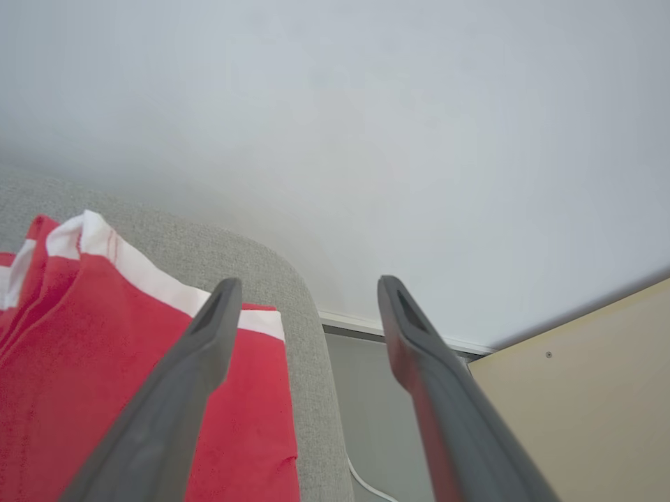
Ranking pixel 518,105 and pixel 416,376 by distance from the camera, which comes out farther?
Pixel 518,105 lies farther out.
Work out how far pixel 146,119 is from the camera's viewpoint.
I'd estimate 0.283m.
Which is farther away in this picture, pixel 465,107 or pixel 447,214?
Pixel 447,214 is further away.
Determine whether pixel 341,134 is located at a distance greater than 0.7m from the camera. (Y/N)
N.
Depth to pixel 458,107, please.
Looks like 0.345m.
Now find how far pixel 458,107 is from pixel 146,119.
0.288m or so.
